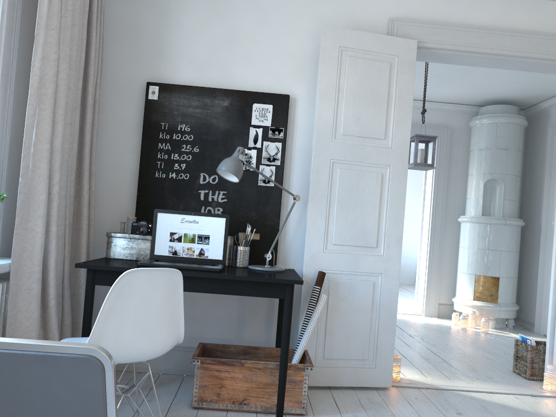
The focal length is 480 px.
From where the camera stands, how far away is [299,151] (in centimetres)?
327

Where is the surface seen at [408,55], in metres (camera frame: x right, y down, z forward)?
(0.87, -1.09, 3.22)

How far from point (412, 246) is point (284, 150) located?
25.6ft

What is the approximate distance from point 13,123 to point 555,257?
12.2ft

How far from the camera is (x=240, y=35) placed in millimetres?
3260

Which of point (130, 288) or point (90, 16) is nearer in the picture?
point (130, 288)

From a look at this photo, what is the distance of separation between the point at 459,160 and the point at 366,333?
4.02 meters

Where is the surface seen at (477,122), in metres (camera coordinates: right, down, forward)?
(2.50, -1.19, 6.02)

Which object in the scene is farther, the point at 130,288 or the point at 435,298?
the point at 435,298

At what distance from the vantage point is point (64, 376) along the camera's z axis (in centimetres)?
84

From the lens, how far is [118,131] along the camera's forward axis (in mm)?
3217

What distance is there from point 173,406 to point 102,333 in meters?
0.94

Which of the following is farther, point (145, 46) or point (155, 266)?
point (145, 46)

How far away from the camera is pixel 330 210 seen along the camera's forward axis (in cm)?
312

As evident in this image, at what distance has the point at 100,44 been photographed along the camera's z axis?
10.1 feet

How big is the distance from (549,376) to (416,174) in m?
7.36

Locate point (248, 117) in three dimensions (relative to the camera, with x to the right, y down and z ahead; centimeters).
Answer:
(-19, -67, 320)

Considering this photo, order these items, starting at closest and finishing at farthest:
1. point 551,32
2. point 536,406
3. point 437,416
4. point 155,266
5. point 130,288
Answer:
point 130,288 < point 155,266 < point 437,416 < point 536,406 < point 551,32

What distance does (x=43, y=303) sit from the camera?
2.53 metres

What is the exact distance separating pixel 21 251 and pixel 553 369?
11.5 ft

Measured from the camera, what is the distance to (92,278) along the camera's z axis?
2.47m

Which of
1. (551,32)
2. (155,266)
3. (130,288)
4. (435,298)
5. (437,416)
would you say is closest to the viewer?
(130,288)

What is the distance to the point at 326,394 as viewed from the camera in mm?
3018
